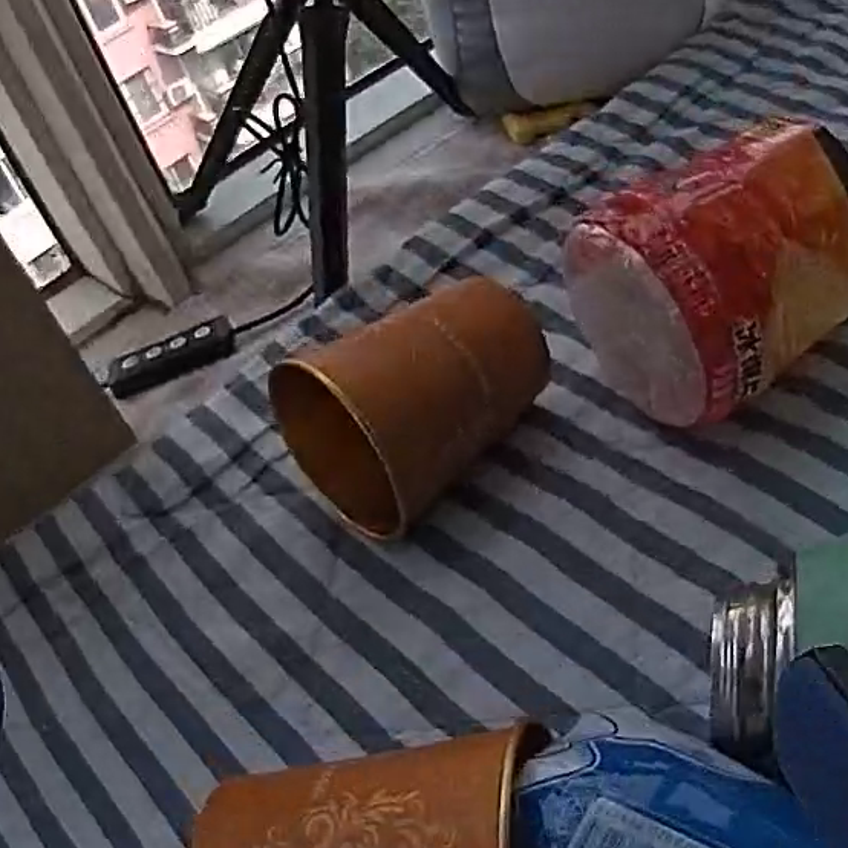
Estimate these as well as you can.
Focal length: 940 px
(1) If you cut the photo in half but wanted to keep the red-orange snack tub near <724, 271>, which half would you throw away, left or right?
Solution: left
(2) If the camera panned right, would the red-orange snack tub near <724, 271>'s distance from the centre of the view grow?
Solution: no
